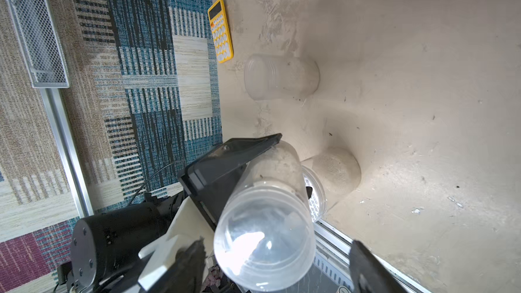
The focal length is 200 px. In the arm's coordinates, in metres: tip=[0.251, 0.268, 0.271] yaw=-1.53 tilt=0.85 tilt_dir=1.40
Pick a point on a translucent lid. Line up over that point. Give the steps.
Translucent lid: at (264, 232)
Going straight down, the gripper lands at: (297, 240)
Offset right in the picture ≈ -0.014 m
Offset up in the picture ≈ 0.002 m
Picture right, in the arm's axes = (cos(yaw), sin(yaw)) = (cos(-1.53), sin(-1.53)) = (0.041, -0.999)
Picture up, in the arm's axes = (-sin(yaw), cos(yaw)) = (0.999, 0.041)
Move = offset right * picture right + offset up * picture up = -0.014 * (0.041, -0.999) + 0.002 * (0.999, 0.041) = (0.001, 0.014) m
Target = tip + move = (0.251, 0.268) + (0.001, 0.014) = (0.252, 0.282) m
Distance to move = sqrt(0.001^2 + 0.014^2) = 0.014 m
Lined up already (within 0.02 m)? 0.014 < 0.02, so yes
